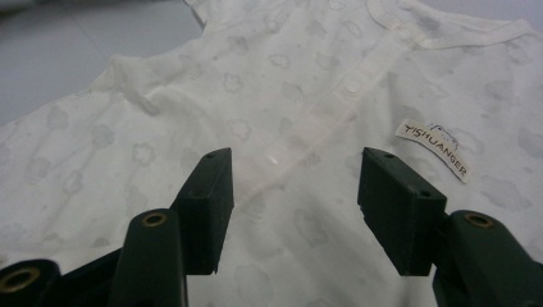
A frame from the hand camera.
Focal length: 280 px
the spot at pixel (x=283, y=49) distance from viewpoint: 21.2cm
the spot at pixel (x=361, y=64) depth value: 19.5cm
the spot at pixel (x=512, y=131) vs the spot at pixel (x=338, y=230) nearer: The spot at pixel (x=338, y=230)
